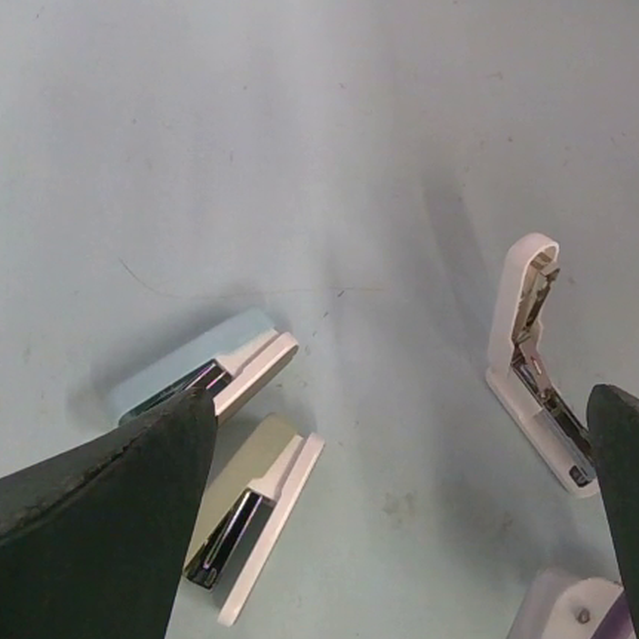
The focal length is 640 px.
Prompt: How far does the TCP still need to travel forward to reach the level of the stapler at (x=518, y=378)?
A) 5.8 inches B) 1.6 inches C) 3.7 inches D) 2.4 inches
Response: A)

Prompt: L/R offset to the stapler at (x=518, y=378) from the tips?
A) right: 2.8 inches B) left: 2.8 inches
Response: A)

